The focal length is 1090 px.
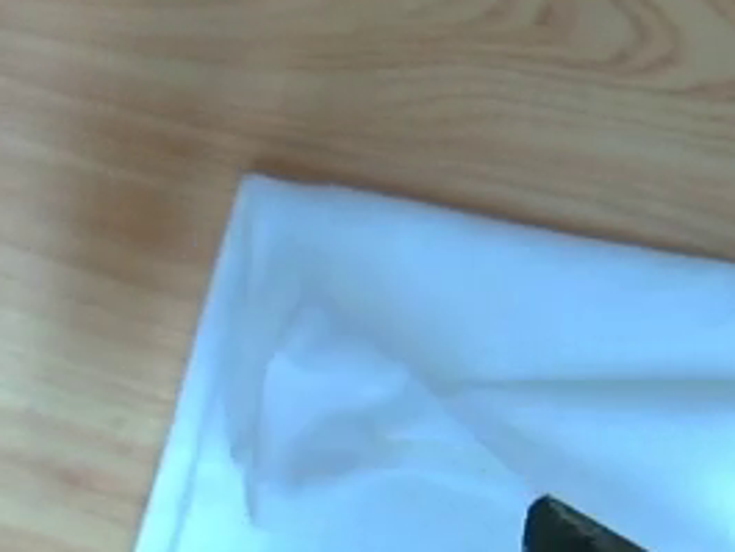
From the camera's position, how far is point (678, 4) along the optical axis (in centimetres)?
23.1

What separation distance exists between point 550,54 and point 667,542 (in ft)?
0.371

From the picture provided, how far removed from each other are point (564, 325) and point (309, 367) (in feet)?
0.183

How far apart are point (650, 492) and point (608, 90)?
0.295 ft

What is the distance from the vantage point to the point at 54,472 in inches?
9.35

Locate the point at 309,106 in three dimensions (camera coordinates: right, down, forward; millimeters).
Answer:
(-13, -34, 227)

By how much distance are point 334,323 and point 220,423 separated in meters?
0.034

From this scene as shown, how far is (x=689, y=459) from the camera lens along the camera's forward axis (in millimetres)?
251

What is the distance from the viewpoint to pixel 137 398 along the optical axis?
236 millimetres

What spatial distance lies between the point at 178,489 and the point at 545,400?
8.4cm

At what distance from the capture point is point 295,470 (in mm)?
243

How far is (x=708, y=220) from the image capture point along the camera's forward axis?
240 mm

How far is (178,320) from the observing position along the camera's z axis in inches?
9.19

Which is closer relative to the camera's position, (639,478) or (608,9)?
(608,9)

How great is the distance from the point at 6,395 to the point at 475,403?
0.104 metres

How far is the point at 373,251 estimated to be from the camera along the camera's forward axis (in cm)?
23.4

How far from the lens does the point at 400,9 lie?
225 mm

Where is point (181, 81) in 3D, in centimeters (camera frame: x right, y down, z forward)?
(-3.8, -3.9, 22.3)

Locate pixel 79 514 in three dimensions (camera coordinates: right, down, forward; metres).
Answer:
(-0.067, 0.055, 0.240)
